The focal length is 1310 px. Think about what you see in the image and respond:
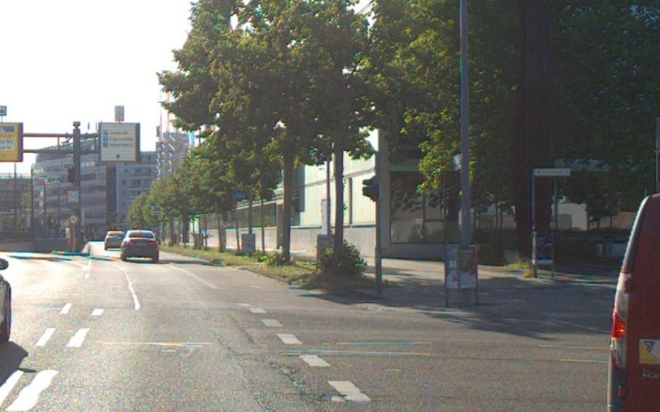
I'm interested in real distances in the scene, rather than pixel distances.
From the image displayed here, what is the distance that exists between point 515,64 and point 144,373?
118ft

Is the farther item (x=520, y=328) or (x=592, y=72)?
(x=592, y=72)

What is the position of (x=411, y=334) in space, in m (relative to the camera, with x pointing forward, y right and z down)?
(19.41, 1.18, 1.79)

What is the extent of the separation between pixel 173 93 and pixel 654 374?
1671 inches

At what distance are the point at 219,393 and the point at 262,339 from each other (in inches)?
245

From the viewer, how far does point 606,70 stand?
154 ft

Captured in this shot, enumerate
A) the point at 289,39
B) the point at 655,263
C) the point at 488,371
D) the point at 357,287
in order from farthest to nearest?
the point at 289,39, the point at 357,287, the point at 488,371, the point at 655,263

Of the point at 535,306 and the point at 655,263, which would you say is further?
the point at 535,306

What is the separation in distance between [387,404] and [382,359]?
13.4 feet

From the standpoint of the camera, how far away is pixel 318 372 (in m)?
14.1

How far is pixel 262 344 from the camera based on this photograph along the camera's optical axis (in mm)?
17568

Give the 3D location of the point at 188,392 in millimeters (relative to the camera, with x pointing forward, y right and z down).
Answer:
(12146, -1322, 1663)

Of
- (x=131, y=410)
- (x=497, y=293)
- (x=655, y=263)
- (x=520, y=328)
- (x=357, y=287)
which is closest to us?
(x=655, y=263)

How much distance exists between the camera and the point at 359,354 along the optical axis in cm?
1627

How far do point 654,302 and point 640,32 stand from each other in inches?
1677

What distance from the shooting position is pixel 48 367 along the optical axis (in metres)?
13.8

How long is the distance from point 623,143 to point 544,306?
23.9 metres

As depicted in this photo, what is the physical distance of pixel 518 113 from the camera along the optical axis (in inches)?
1807

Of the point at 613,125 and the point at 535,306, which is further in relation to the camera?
the point at 613,125

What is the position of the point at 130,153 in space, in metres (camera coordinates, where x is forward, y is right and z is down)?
(78.68, -12.09, -3.07)

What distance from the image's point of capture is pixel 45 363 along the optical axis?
14.2m

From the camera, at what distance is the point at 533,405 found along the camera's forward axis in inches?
469

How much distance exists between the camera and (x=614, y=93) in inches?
1869
